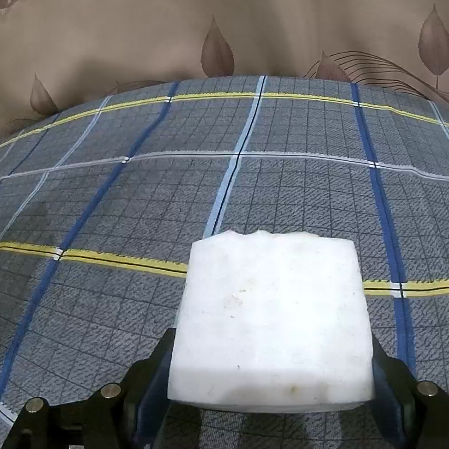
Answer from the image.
I'm curious how wide the white foam block is. Give it in centimeters. Leave out the unit. 7.0
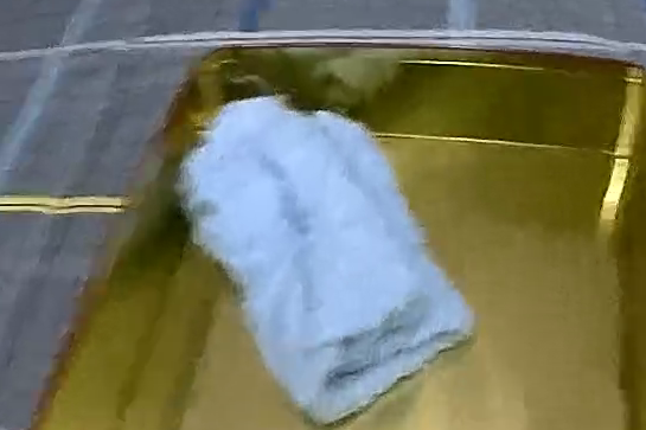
I'm curious how wide the folded light-blue towel is. Give it in centimeters. Leave out the unit. 6.3
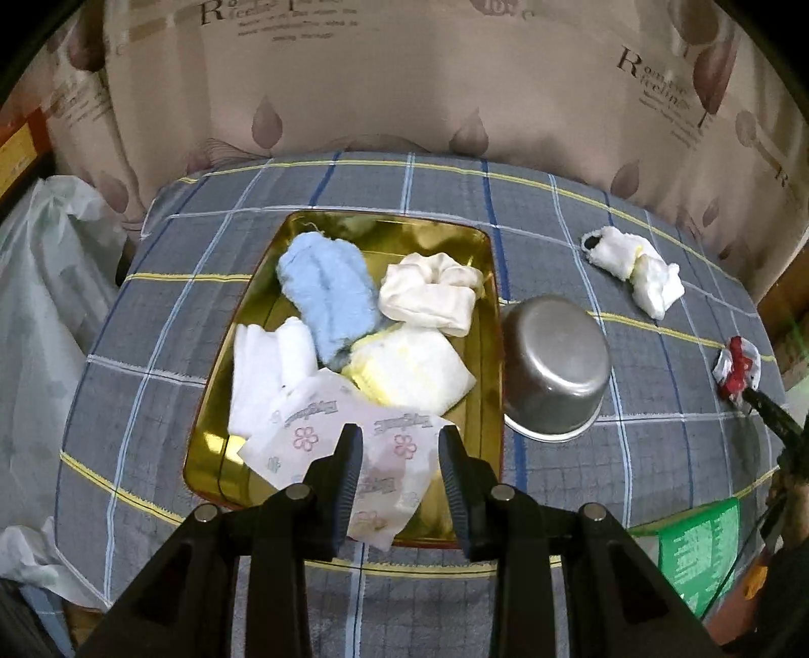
I'm curious how wide the blue towel is. Give it in centimeters. Leave out the unit. 6.1
